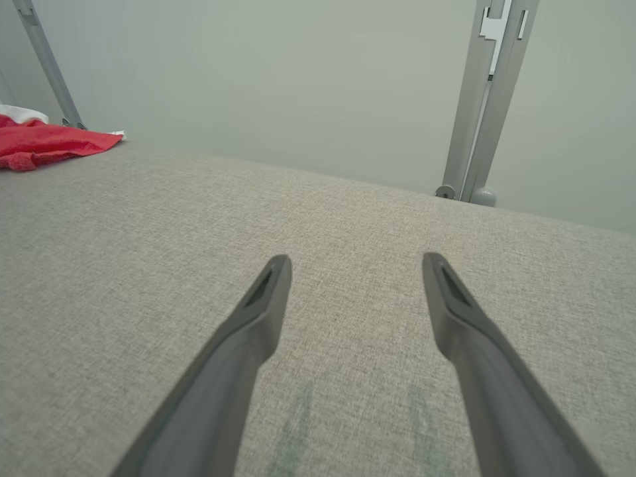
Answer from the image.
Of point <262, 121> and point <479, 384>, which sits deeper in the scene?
point <262, 121>
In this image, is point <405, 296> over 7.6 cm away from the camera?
yep
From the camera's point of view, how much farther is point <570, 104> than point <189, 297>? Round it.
23 cm
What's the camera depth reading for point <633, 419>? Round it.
12 cm
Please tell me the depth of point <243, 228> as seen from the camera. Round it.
25 cm
